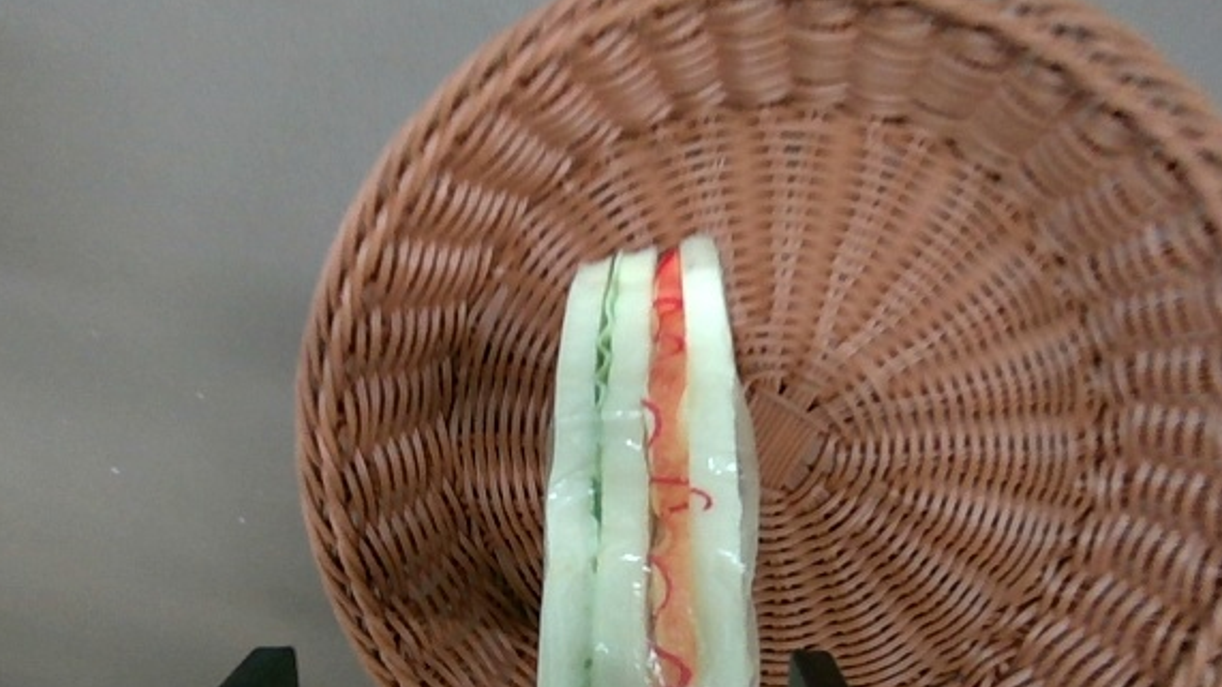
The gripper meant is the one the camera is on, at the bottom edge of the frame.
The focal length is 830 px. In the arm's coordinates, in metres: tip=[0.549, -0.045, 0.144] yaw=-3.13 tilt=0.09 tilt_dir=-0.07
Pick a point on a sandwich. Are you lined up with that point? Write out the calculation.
Sandwich: at (647, 555)
Where the gripper would land: (571, 594)
Offset right in the image ~ 0.017 m
Offset up in the image ~ 0.008 m
Image right, in the arm's axes = (cos(yaw), sin(yaw)) = (cos(-3.13), sin(-3.13)) = (-1.000, -0.012)
Image up, in the arm's axes = (-sin(yaw), cos(yaw)) = (0.012, -1.000)
Move = offset right * image right + offset up * image up = 0.017 * (-1.000, -0.012) + 0.008 * (0.012, -1.000) = (-0.017, -0.008) m
Target = tip + move = (0.549, -0.045) + (-0.017, -0.008) = (0.532, -0.053) m
Distance to move = sqrt((-0.017)**2 + (-0.008)**2) = 0.019 m
Lined up (within 0.02 m)? 0.019 < 0.02, so yes
